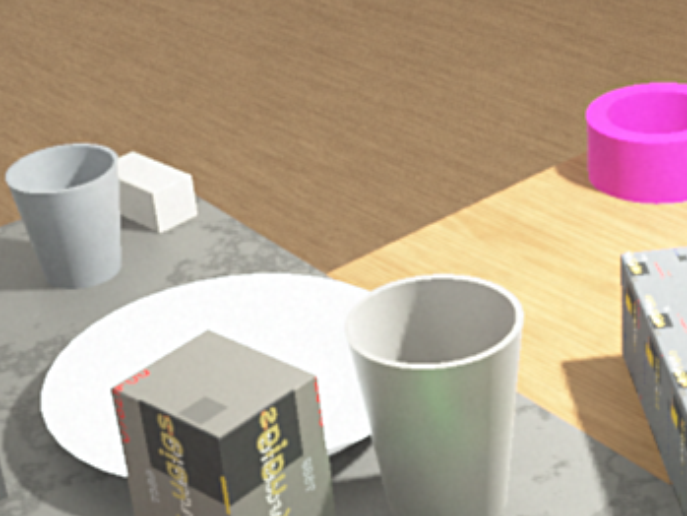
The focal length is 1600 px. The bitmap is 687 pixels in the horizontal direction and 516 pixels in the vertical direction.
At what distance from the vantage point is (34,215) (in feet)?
3.533

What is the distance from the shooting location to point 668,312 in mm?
873

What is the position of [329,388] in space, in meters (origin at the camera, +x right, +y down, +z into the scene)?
(-0.008, 0.078, 0.959)

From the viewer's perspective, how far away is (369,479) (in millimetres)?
883

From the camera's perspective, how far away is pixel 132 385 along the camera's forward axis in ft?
2.470

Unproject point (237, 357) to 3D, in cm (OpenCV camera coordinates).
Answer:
(-5.1, 4.7, 76.5)

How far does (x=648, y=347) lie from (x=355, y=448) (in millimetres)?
174

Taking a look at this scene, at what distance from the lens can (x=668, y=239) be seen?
1092 mm

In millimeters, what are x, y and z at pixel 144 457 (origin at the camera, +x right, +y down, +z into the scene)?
(-94, 95, 759)

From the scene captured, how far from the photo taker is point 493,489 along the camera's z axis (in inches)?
32.49

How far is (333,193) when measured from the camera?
2860 millimetres

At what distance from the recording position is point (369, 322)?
0.834 metres

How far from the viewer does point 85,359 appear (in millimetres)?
990
